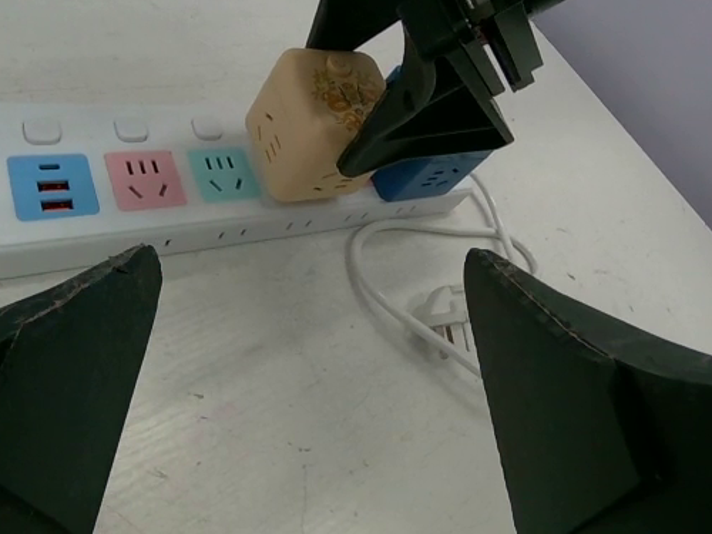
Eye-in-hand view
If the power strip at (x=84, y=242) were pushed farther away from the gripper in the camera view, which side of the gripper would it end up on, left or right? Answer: left
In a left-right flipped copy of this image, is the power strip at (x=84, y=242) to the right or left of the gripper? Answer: right
